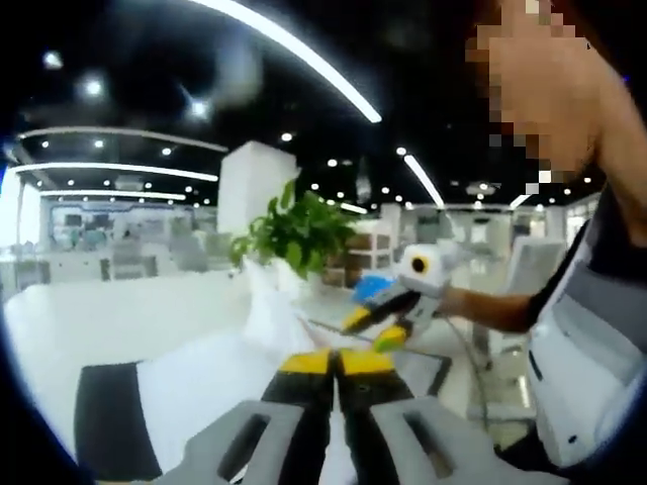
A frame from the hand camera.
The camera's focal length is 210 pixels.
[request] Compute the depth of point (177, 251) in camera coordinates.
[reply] 177 cm
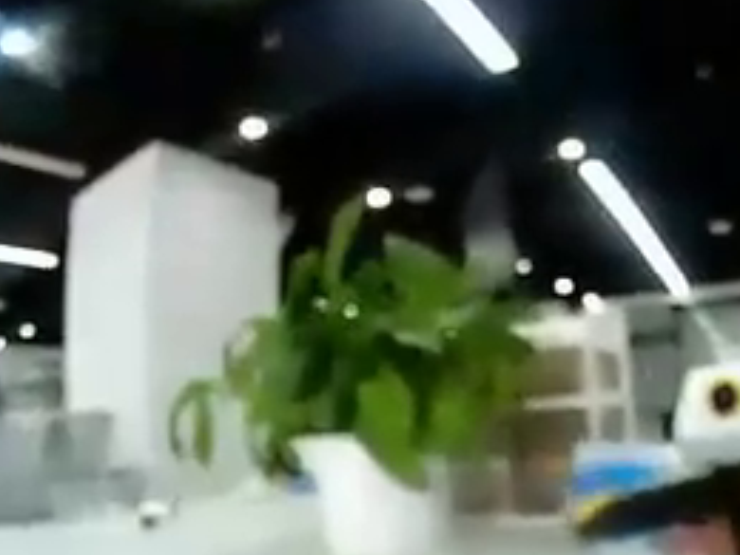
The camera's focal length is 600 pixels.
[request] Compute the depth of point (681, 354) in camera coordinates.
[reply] 473 cm
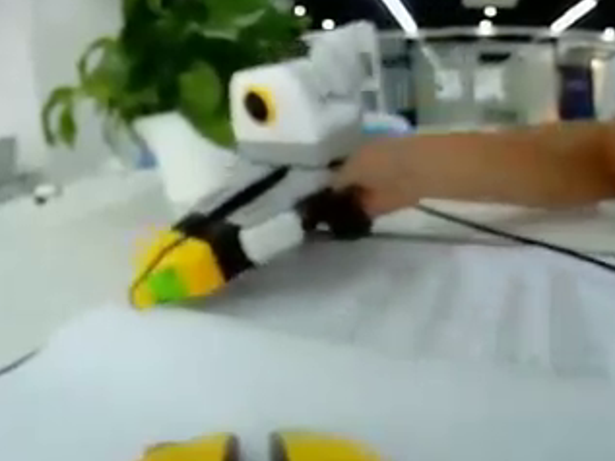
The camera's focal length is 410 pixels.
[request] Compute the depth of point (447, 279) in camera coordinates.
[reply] 25 cm
